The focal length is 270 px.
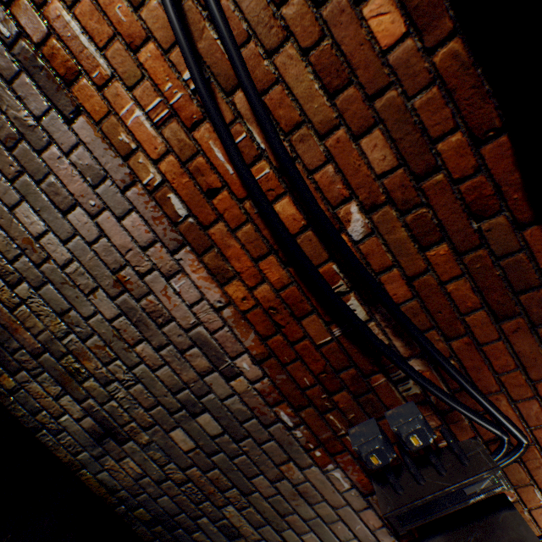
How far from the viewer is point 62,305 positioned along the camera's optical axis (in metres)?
1.26

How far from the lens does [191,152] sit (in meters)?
1.03

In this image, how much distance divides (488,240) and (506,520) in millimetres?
1291

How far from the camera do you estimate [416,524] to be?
1191 millimetres

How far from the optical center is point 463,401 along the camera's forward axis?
118 centimetres

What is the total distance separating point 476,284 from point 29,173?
1818 mm

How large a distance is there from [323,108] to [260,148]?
252mm

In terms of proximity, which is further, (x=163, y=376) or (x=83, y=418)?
(x=83, y=418)

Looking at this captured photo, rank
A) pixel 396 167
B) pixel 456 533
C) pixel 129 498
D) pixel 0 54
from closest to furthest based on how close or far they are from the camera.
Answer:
pixel 396 167 → pixel 0 54 → pixel 456 533 → pixel 129 498

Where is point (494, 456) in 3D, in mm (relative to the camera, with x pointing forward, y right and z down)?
(1181, 972, 806)

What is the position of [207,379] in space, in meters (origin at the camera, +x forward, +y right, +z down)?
(1.31, -0.31, 0.52)

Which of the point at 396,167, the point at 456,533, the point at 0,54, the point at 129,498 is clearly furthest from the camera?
the point at 129,498

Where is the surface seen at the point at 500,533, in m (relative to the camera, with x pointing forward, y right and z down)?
(1.19, 1.01, 1.16)

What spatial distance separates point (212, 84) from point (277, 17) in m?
0.28

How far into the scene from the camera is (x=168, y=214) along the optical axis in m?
1.11

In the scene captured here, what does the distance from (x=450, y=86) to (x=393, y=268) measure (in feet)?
1.97

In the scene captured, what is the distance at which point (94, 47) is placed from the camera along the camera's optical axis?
0.97 meters

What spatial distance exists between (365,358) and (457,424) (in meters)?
0.53

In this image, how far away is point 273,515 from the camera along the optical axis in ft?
4.93

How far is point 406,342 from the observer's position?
1142mm

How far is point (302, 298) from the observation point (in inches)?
45.2

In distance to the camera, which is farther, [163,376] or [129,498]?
[129,498]

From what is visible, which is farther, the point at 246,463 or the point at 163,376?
the point at 246,463
